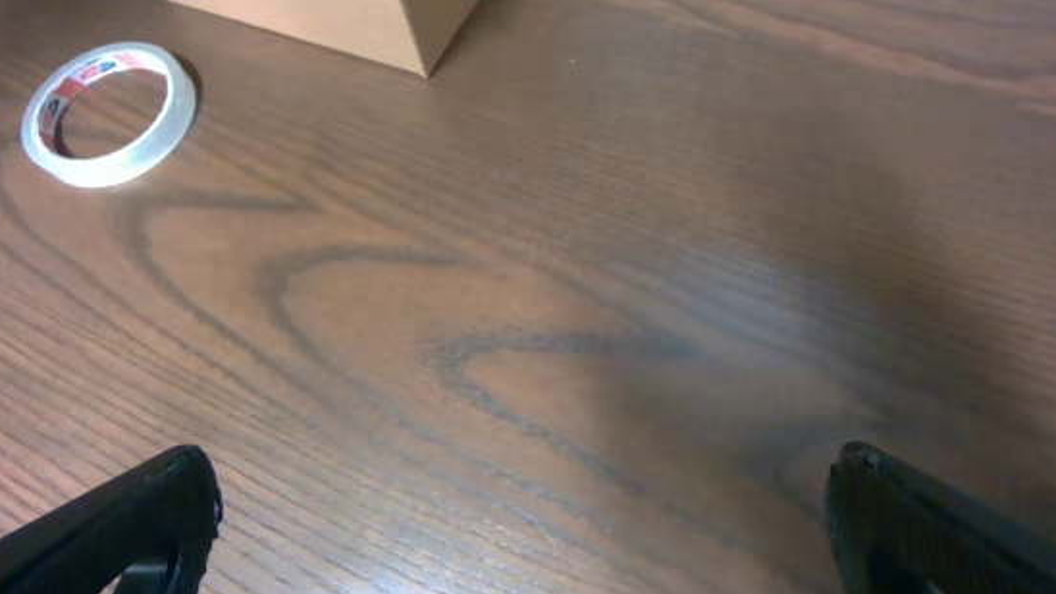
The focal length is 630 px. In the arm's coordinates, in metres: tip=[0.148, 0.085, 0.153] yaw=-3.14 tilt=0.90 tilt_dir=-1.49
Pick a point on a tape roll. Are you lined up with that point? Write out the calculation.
Tape roll: pixel (95, 172)
Spot straight below the gripper: (559, 546)
Gap right in the image ≈ -0.243 m
Gap up in the image ≈ 0.178 m
Image right, in the arm's axes = (cos(yaw), sin(yaw)) = (cos(-3.14), sin(-3.14)) = (-1.000, -0.002)
Image up, in the arm's axes = (-sin(yaw), cos(yaw)) = (0.002, -1.000)
Move = gap right * image right + gap up * image up = -0.243 * (-1.000, -0.002) + 0.178 * (0.002, -1.000) = (0.243, -0.178) m
Target = tip + move = (0.148, 0.085) + (0.243, -0.178) = (0.391, -0.093) m
Distance to move = sqrt(0.243^2 + (-0.178)^2) = 0.301 m
Lined up (within 0.02 m)? 0.301 >= 0.02, so no
